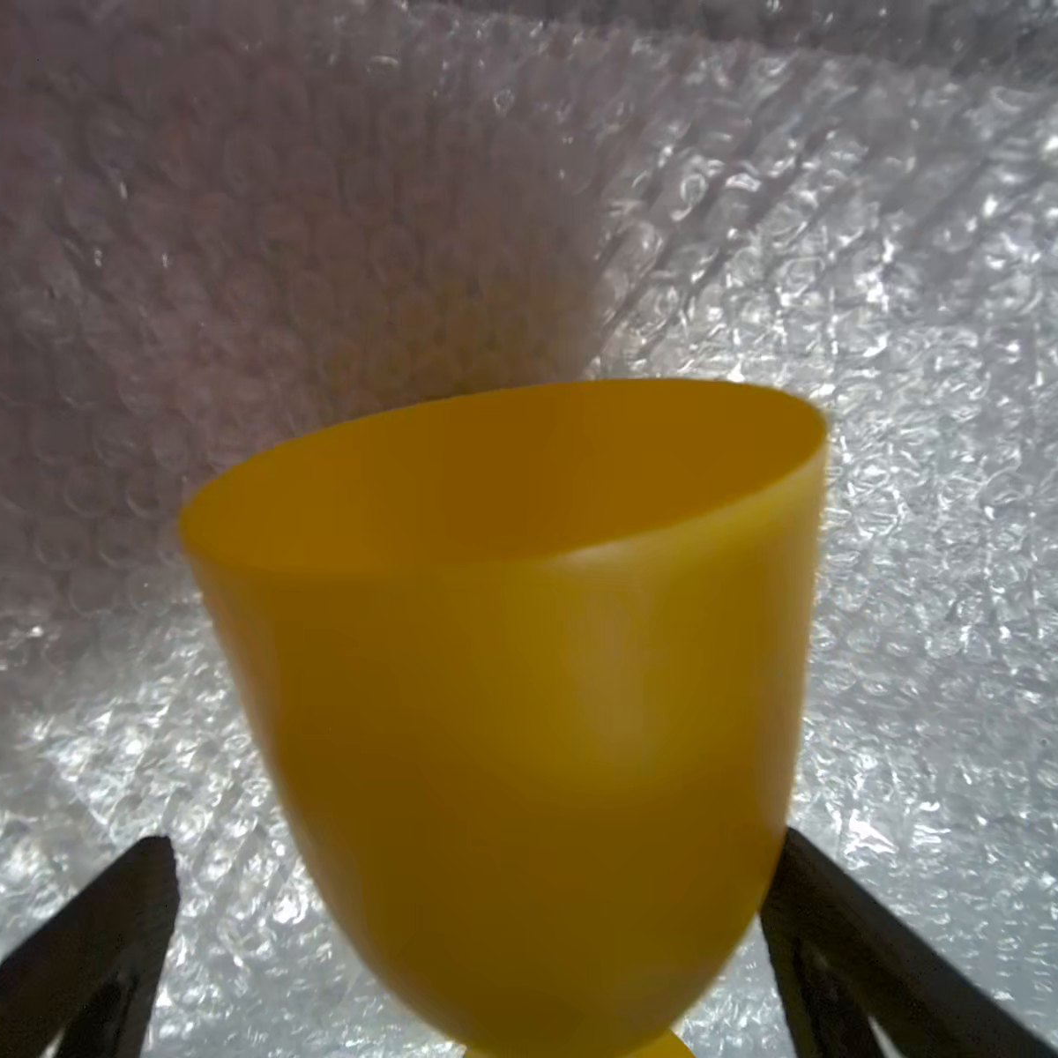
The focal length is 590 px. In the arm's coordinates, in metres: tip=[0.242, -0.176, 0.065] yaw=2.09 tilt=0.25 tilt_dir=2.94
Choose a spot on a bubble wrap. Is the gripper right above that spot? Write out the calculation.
Bubble wrap: pixel (28, 251)
Where the gripper would land: (431, 686)
Gap right in the image: about -0.070 m
Gap up in the image: about 0.089 m
Image right, in the arm's axes = (cos(yaw), sin(yaw)) = (cos(2.09), sin(2.09)) = (-0.496, 0.868)
Image up, in the arm's axes = (-sin(yaw), cos(yaw)) = (-0.868, -0.496)
Move = gap right * image right + gap up * image up = -0.070 * (-0.496, 0.868) + 0.089 * (-0.868, -0.496) = (-0.043, -0.105) m
Target = tip + move = (0.242, -0.176) + (-0.043, -0.105) = (0.199, -0.281) m
Distance to move = sqrt((-0.043)^2 + (-0.105)^2) = 0.113 m
Lined up (within 0.02 m)? 0.113 >= 0.02, so no
